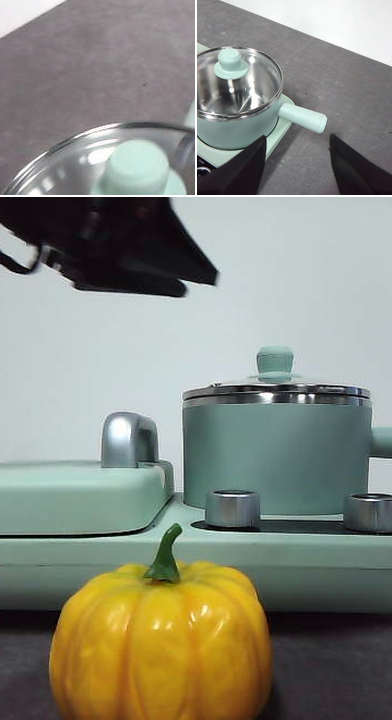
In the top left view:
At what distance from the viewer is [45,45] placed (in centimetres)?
70.7

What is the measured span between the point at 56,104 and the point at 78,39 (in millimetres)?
176

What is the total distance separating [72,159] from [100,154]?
0.062ft

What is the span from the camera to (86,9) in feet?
2.642

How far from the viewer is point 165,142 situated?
0.937 ft

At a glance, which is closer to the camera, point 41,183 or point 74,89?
point 41,183

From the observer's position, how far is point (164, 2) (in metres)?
0.804

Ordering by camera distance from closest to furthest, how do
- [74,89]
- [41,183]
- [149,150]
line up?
[149,150], [41,183], [74,89]

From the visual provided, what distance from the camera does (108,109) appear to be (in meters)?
0.551

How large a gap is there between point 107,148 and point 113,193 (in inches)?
2.98

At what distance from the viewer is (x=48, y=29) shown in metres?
0.752

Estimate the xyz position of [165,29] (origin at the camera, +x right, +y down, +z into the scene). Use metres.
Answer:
(0.112, -0.114, 0.718)

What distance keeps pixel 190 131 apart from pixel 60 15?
0.559 metres

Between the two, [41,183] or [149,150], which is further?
[41,183]

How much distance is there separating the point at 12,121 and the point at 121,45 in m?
0.228

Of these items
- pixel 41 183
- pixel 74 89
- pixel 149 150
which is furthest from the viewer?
pixel 74 89

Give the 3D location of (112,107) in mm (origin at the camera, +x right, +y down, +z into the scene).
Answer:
(20, 13, 552)

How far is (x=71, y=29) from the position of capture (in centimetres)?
74.4

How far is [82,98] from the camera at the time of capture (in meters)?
0.577

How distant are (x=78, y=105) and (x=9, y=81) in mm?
122

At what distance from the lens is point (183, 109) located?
1.762ft

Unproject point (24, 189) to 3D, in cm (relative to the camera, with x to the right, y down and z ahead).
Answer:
(-4.2, 5.4, 25.3)

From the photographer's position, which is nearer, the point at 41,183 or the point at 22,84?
the point at 41,183
